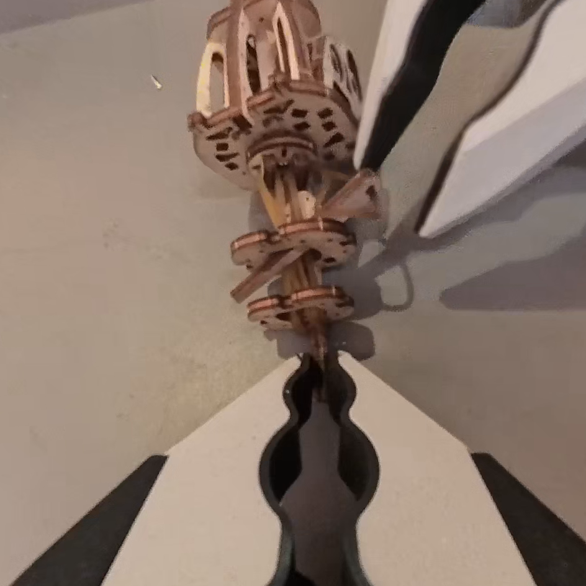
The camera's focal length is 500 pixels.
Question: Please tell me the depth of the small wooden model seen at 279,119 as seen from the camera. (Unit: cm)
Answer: 14.6 centimetres

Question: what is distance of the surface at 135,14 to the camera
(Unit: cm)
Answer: 23.8 centimetres

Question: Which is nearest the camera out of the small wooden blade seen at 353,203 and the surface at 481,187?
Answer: The surface at 481,187

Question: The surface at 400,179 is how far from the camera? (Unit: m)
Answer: 0.179 metres

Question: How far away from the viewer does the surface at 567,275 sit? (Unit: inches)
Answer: 6.0 inches

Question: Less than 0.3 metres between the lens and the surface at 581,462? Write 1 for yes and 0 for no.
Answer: 1

